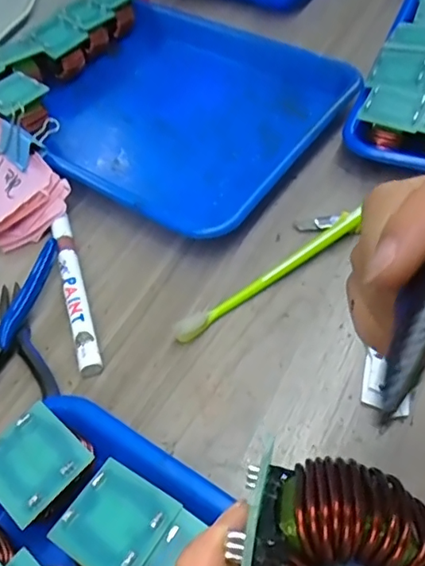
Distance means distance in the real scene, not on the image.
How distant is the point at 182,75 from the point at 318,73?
14.8cm

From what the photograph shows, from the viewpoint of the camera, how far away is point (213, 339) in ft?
1.182

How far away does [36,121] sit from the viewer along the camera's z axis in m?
0.473

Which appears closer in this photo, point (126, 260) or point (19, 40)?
point (126, 260)

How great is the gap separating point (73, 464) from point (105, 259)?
181 millimetres

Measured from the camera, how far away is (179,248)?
1.331 ft

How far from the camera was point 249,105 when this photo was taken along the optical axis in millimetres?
526

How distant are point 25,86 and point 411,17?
0.369m

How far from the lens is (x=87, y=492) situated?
257 millimetres

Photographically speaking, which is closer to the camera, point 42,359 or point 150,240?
point 42,359

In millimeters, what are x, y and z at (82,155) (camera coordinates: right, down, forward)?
(-122, -120, 497)

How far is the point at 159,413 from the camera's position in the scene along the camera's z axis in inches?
12.99

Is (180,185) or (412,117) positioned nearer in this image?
(412,117)

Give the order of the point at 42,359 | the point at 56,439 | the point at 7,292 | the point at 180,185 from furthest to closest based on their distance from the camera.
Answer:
the point at 180,185, the point at 7,292, the point at 42,359, the point at 56,439

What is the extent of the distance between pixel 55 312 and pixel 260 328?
145mm

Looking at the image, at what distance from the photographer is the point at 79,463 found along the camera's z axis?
26.5 cm

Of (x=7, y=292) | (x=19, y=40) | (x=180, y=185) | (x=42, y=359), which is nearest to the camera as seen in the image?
(x=42, y=359)

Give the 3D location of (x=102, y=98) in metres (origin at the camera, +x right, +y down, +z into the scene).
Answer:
(-0.114, -0.193, 0.553)

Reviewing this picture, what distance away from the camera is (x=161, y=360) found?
35.3cm

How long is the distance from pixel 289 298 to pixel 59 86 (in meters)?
0.344

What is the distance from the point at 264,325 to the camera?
36.4cm

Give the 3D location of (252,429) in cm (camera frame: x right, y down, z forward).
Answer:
(2.4, 8.8, 32.1)

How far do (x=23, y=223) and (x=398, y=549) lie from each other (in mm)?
367
